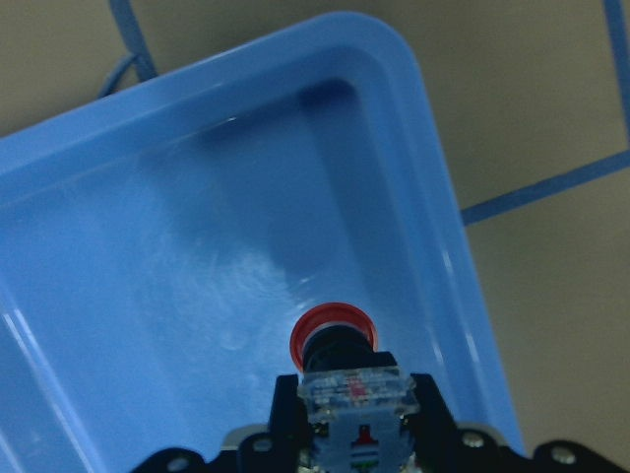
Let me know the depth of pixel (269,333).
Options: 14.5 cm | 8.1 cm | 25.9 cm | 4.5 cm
25.9 cm
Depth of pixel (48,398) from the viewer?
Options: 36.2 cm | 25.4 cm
25.4 cm
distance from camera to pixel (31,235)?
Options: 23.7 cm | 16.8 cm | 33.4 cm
23.7 cm
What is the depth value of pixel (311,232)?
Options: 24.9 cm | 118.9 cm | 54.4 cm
24.9 cm
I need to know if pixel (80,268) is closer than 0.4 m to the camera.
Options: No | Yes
Yes
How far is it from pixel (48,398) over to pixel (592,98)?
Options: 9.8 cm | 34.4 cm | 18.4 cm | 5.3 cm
34.4 cm
